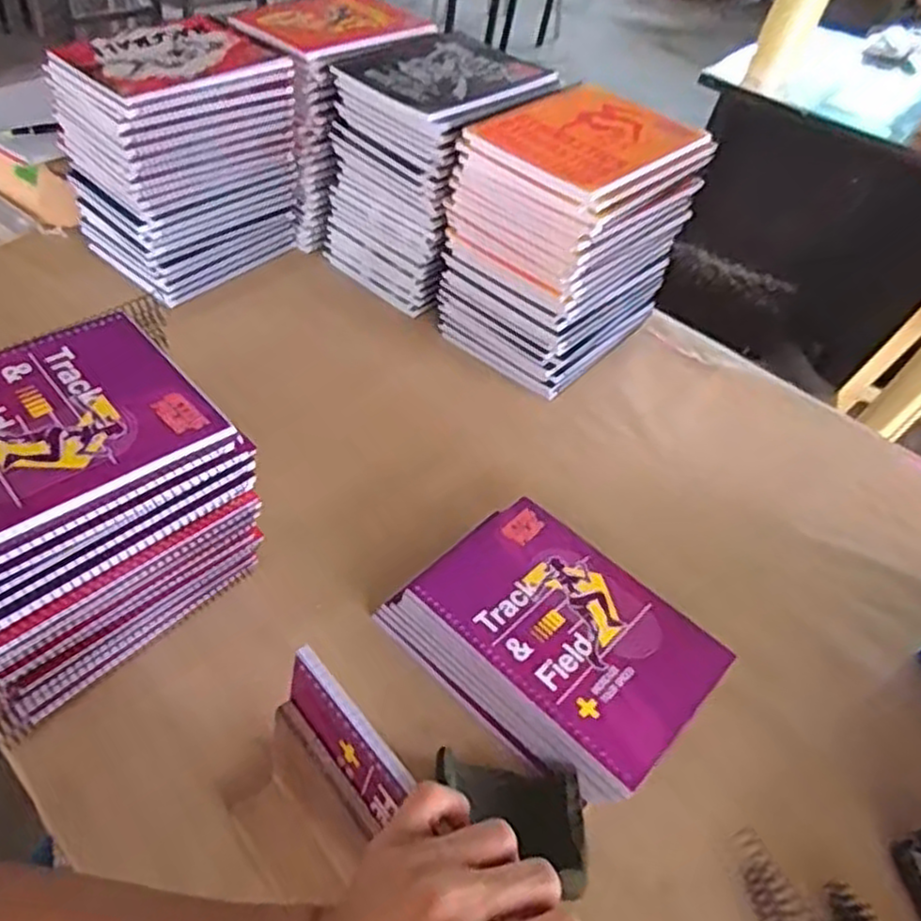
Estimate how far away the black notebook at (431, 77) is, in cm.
80.3
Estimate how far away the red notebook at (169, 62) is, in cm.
77.2
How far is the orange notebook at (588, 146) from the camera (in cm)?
72.3
